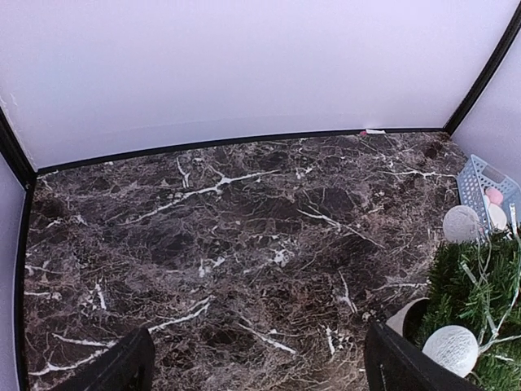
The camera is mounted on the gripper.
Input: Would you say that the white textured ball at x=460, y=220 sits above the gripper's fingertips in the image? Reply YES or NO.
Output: YES.
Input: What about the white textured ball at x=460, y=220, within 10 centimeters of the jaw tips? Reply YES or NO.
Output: NO.
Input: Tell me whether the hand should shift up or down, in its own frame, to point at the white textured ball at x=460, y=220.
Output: Down.
